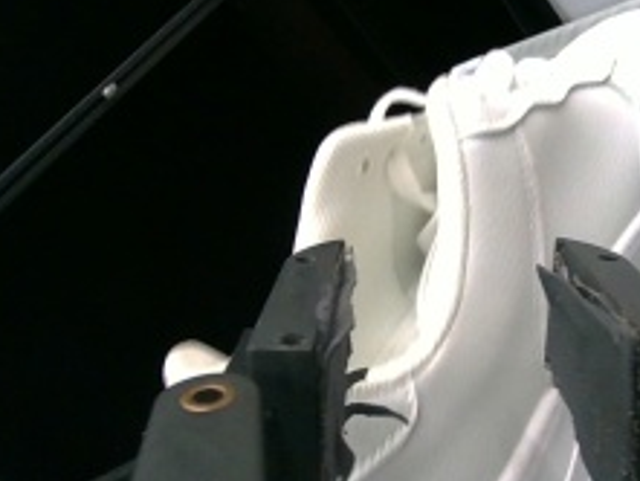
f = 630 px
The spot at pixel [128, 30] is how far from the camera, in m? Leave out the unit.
1.18
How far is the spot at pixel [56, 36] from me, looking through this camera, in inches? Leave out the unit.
44
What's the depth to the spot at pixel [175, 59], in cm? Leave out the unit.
120
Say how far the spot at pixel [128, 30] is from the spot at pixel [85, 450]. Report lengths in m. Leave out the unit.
0.75
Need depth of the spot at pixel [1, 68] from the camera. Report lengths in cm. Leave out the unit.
108
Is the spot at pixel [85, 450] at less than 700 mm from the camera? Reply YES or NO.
NO.
